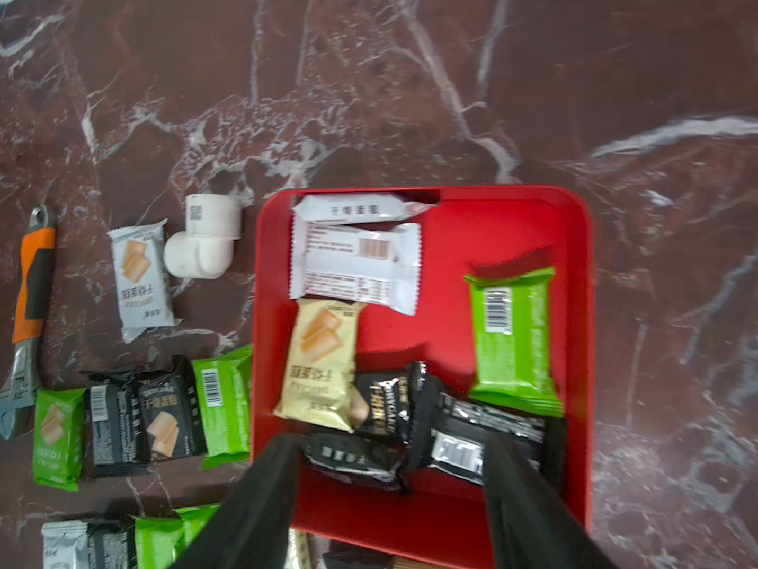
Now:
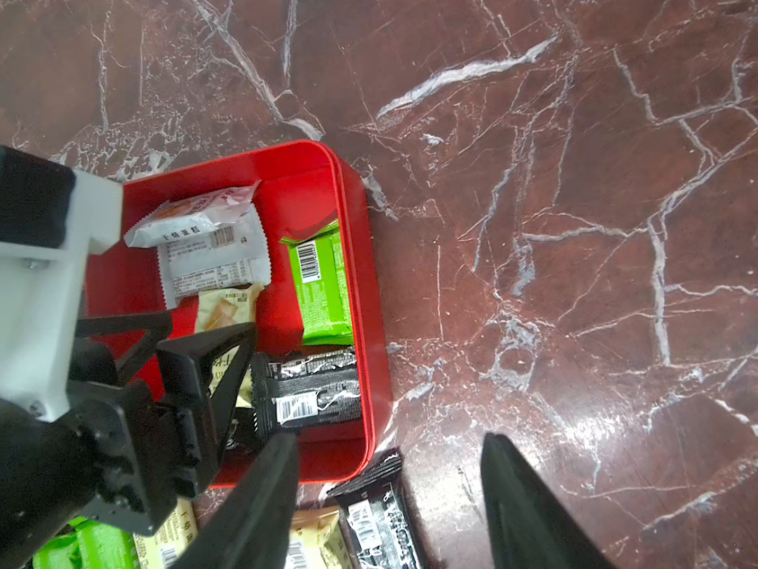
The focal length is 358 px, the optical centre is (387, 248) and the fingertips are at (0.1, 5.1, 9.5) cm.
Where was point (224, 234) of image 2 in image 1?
[377, 246]
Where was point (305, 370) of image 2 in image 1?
[477, 419]
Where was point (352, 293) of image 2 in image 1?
[564, 364]
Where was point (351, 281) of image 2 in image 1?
[567, 351]
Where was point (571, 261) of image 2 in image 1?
out of view
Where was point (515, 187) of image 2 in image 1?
[757, 279]
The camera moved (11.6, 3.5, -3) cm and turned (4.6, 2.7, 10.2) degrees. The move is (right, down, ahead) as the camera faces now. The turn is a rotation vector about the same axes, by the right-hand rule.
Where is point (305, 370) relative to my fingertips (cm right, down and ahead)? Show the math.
Same point in image 1: (477, 419)
Lens distortion: small
With the camera's turn undone = (477, 419) rotated by (-4.6, -2.7, -10.2) degrees = (495, 435)
Shift in x = 495 − 305 = 190 px
Pixels from centre = 495 − 387 = 108 px
Depth = (focal length × move right − pixels from centre × move ahead) ÷ shift = (358 × 11.6 − 108 × (-3)) ÷ 190 = (4152.8 − (-324)) ÷ 190 = 4476.8 ÷ 190 = 23.6 cm
Right of the camera ≈ -5.4 cm
Down from the camera ≈ 7.5 cm
From the fingertips = (right, down, depth) − fingertips = (-5.4, 7.5, 23.6) − (0.1, 5.1, 9.5) = (-5.5, 2.4, 14.1) cm
Between the fingers? no
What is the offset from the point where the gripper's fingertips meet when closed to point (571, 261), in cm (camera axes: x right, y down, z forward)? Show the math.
Same point in image 1: out of view, so can't triangulate
Depth ≈ 23.3 cm
Right of the camera = (x − centre x) × depth ÷ focal length = (571 − 387) × 23.3 ÷ 358 = 12.0 cm
Down from the camera = (y − centre y) × depth ÷ focal length = (261 − 248) × 23.3 ÷ 358 = 0.8 cm
From the fingertips = (right, down, depth) − fingertips = (12.0, 0.8, 23.3) − (0.1, 5.1, 9.5) = (11.9, -4.3, 13.8) cm
Between the fingers? no
